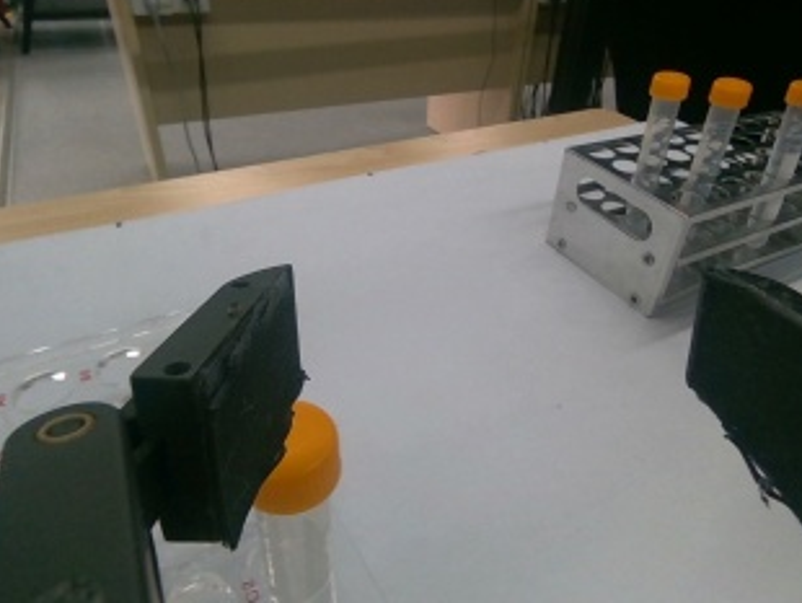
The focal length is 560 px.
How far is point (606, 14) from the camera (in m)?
1.46
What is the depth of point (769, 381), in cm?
8.1
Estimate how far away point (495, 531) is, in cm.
22.9
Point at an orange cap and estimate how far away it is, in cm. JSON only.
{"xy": [301, 480], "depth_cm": 10.6}
